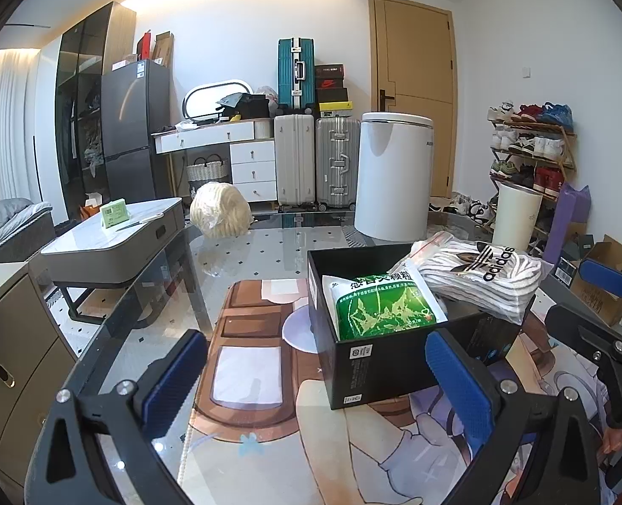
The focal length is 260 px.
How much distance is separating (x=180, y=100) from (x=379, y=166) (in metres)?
2.397

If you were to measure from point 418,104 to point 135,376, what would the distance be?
2.714 metres

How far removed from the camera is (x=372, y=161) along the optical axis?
1.360 feet

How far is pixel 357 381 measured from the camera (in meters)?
0.151

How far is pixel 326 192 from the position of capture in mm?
1958

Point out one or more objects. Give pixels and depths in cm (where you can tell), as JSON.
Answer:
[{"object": "mat", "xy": [251, 436], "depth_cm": 14.3}, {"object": "glass table", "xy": [158, 313]}, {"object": "black box", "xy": [379, 364], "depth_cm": 14.5}, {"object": "green pack", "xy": [381, 308], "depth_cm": 17.2}]

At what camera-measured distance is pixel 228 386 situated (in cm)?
18.2

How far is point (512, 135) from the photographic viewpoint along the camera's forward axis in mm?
1208

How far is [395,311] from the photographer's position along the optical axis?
6.70 inches

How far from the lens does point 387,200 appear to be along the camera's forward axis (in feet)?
1.401

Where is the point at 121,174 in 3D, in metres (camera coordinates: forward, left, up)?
(1.700, 1.601, 0.663)

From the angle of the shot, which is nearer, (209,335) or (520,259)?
(520,259)

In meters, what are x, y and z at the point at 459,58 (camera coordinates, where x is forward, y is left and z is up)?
(1.751, -1.471, 1.967)

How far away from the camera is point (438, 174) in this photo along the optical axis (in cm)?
238.0

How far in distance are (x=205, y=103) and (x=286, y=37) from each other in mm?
944

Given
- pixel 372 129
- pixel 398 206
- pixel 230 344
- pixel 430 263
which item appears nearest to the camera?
pixel 430 263

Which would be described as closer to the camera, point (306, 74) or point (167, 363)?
point (167, 363)

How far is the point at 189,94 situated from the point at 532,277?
2.591m
